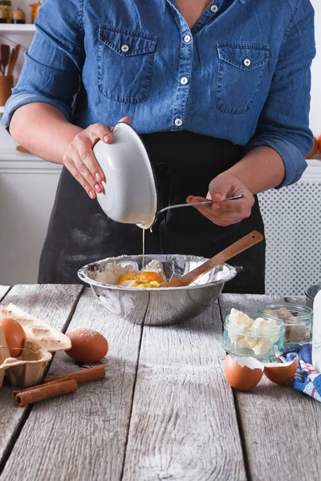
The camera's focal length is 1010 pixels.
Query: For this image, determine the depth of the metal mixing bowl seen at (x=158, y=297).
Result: 1.49m
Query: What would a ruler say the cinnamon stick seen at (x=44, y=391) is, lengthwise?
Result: 0.08m
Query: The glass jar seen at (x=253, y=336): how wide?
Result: 0.08m
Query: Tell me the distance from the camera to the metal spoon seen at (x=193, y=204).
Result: 1.59m
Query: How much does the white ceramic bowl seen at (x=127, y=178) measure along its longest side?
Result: 0.15m
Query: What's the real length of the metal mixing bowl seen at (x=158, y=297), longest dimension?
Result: 0.23m
